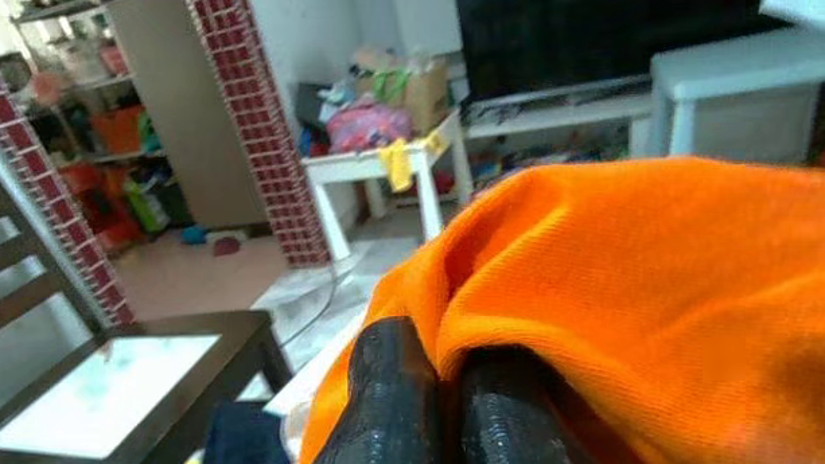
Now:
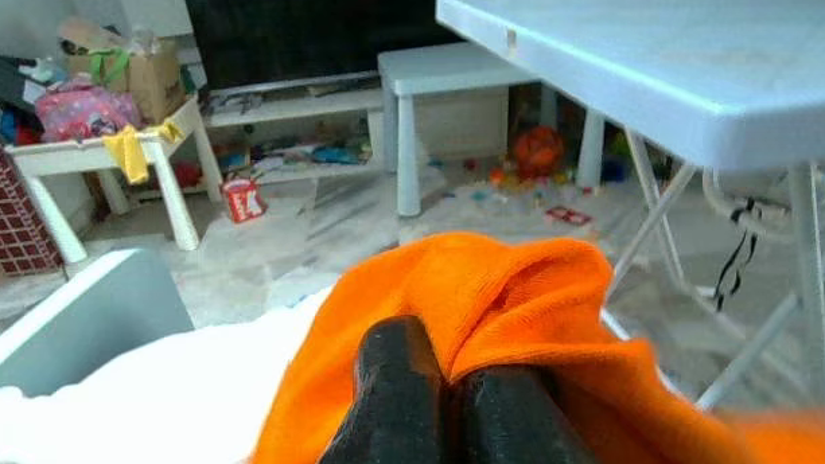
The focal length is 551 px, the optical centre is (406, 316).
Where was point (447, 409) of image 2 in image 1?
on the gripper
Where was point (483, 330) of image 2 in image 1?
moved
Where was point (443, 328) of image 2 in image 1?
moved
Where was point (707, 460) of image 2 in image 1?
on the gripper
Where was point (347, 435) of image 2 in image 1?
on the gripper
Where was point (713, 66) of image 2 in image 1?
out of view
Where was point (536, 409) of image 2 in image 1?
on the gripper
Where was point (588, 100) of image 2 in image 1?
out of view
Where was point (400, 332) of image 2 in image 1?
on the gripper
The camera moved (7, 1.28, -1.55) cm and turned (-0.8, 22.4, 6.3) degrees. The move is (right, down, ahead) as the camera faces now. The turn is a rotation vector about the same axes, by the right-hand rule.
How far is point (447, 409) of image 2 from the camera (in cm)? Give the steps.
In image 1: it moves with the camera, so can't triangulate
Estimated depth ≈ 7.0 cm
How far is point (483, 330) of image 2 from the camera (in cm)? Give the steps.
In image 1: it moved, so can't triangulate
Estimated depth ≈ 7.8 cm
